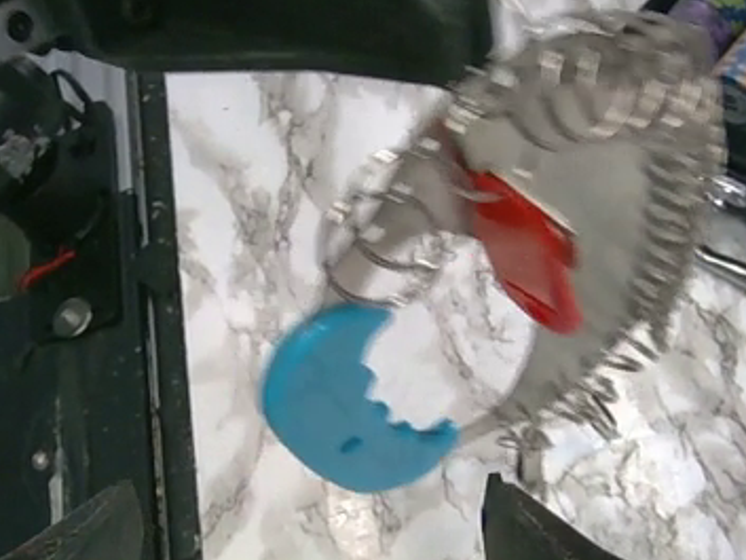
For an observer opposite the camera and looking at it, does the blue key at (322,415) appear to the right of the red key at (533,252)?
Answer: yes
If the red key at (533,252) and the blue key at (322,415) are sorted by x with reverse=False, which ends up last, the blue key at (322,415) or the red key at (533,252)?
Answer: the red key
